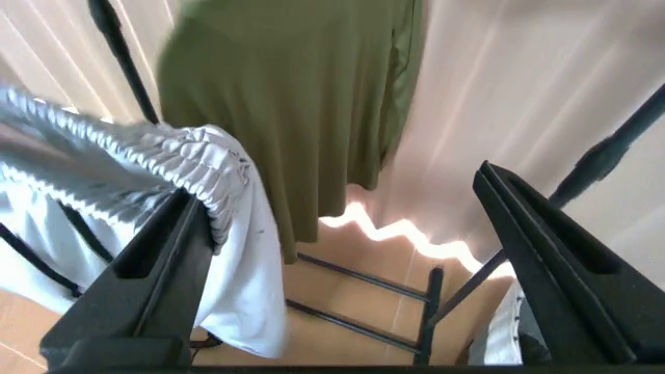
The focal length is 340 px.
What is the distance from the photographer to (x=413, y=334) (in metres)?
1.001

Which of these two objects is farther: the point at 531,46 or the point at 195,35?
the point at 531,46

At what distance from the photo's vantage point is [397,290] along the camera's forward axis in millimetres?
1052

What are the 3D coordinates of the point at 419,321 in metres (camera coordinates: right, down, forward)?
(0.268, 0.402, 1.018)

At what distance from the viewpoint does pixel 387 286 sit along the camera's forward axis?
3.463 ft

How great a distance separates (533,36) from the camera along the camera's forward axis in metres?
0.555

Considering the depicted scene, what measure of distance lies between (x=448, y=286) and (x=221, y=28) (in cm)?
98.6

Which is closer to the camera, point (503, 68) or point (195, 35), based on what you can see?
point (195, 35)

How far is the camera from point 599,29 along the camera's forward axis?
519mm

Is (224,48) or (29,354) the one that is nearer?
(224,48)

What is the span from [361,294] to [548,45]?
0.791 m

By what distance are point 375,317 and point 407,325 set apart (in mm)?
98

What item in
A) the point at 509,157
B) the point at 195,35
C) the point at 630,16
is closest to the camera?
the point at 195,35

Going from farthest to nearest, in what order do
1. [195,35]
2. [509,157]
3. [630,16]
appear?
1. [509,157]
2. [630,16]
3. [195,35]

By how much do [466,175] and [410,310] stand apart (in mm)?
452

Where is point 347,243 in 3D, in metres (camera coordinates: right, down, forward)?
(0.056, 0.181, 1.101)

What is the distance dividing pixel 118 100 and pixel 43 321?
71.7 centimetres

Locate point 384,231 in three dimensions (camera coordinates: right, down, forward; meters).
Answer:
(0.182, 0.144, 1.131)

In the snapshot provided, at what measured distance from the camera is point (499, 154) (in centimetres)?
76.8

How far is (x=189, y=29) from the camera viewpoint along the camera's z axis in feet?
1.123

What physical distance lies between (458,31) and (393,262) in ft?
2.352

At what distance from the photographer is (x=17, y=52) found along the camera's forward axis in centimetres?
85.3

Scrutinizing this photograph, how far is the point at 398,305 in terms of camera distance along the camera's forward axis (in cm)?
103.6
